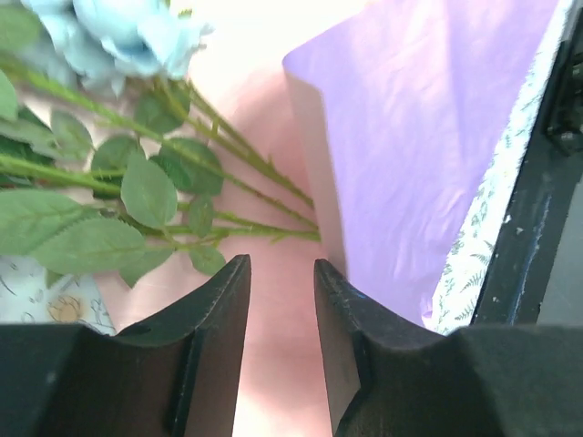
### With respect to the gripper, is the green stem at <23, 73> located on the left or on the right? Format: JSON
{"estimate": "left"}

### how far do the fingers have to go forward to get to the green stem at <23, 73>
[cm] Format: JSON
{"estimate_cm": 8.6}

